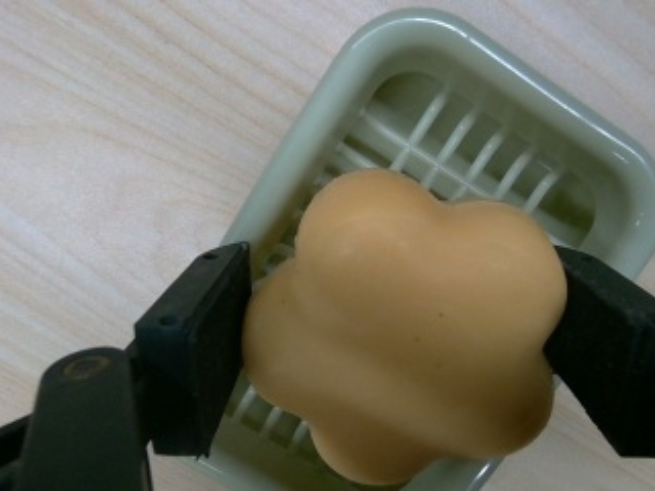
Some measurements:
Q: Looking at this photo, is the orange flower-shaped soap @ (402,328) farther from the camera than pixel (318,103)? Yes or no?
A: No.
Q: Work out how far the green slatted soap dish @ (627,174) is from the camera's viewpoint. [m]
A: 0.099 m.
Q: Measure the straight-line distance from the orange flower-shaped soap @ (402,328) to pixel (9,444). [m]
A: 0.059 m.
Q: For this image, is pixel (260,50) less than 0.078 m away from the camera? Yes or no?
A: No.
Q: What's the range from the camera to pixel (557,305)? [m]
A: 0.076 m.
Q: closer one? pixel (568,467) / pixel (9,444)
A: Pixel (9,444).
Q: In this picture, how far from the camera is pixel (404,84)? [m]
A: 0.113 m.
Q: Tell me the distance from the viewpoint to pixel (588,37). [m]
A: 0.124 m.
